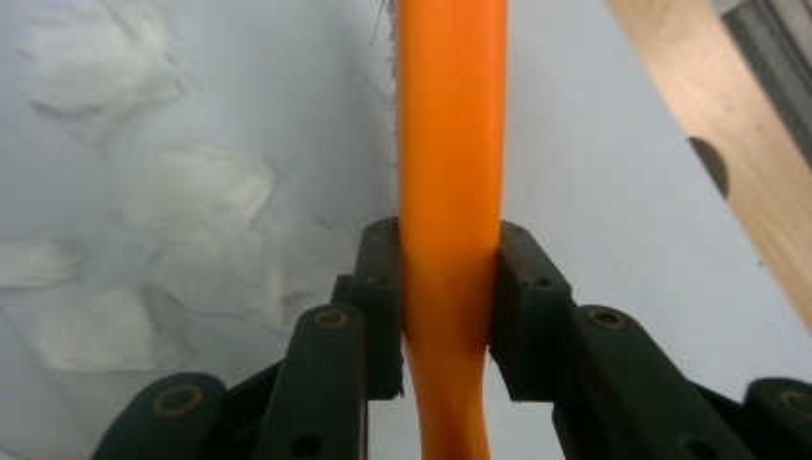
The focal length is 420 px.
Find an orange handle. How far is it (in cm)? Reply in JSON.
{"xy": [449, 29], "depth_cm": 7.7}
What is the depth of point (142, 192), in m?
0.155
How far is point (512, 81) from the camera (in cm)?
20.1
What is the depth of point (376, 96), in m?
0.182
